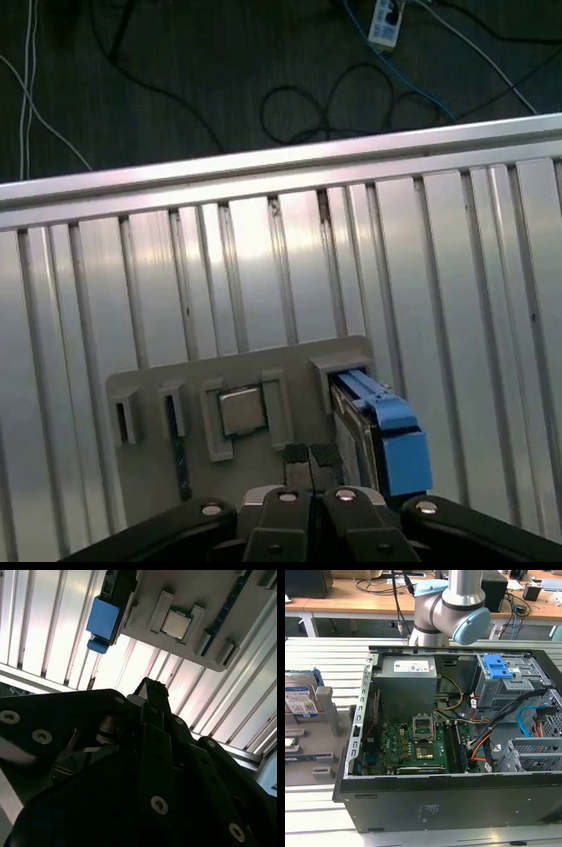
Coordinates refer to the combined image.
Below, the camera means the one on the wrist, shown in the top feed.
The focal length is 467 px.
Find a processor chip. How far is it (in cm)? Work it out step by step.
Location: (240, 413)
Edges: (239, 389), (246, 435)
Size in the image = sqrt((246 - 239)^2 + (435 - 389)^2) = 47 px
Actual size: about 3.4 cm
Depth = focal length * actual size / size in the image = 467 * 3.4 / 47 = 33.8 cm
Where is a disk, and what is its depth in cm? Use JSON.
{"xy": [385, 433], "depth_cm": 21.4}
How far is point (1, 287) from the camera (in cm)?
36.4
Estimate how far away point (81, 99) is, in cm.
120.6
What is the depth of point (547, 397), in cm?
38.1
